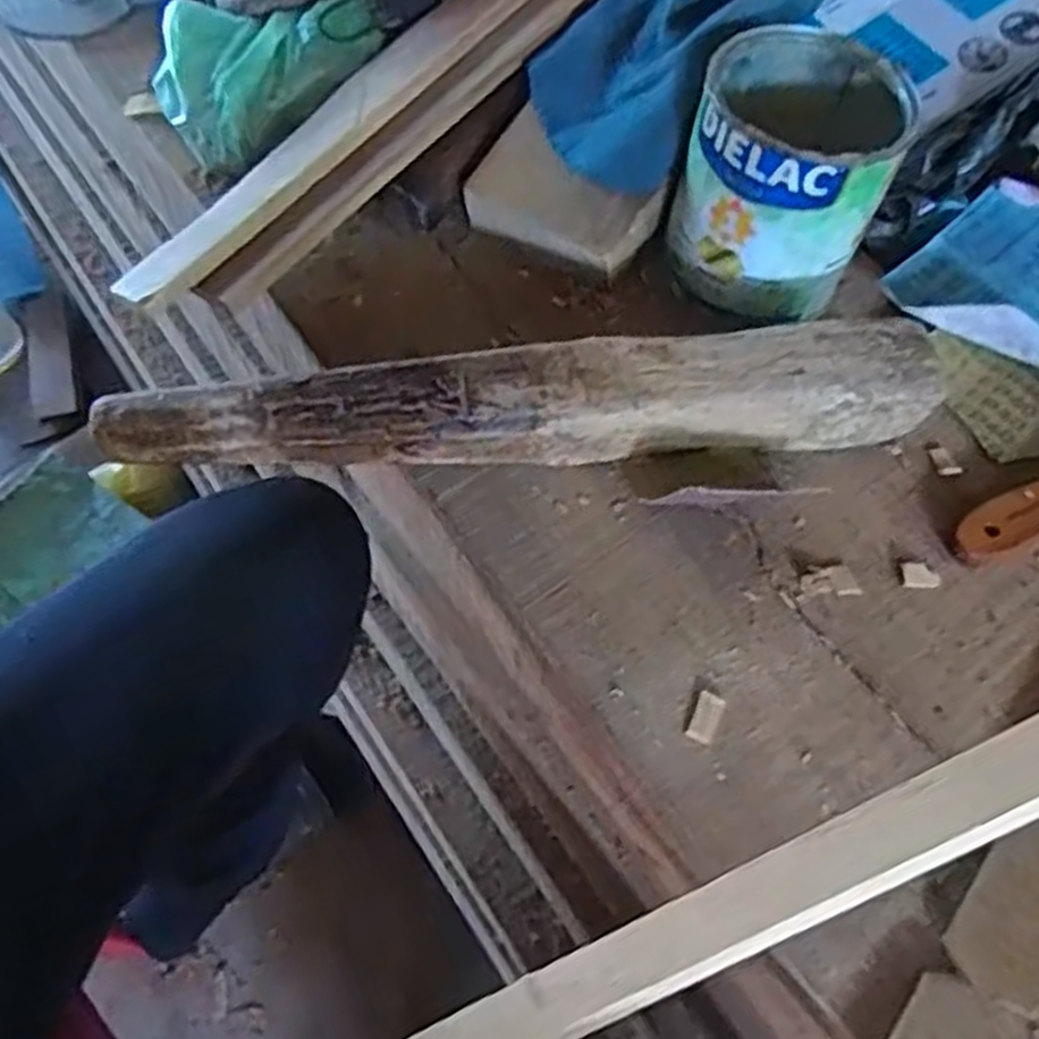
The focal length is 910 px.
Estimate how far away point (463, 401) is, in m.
0.395
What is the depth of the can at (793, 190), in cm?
45.6
